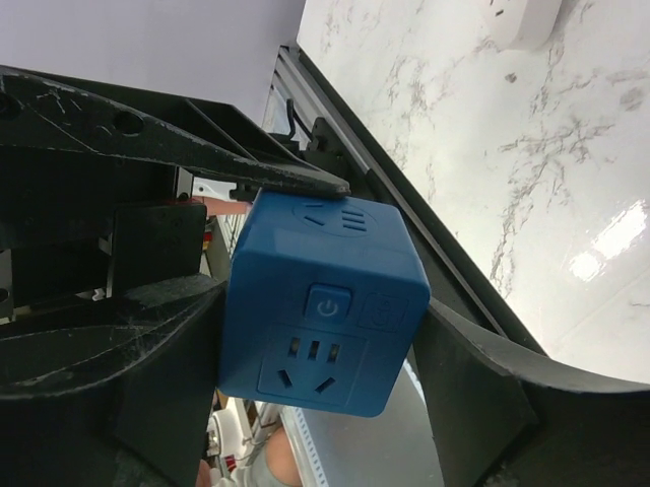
[INFO] side offset from the gripper to the white adapter: 139 mm to the right
[INFO] the white adapter ahead of fingertips along the tool axis: 208 mm
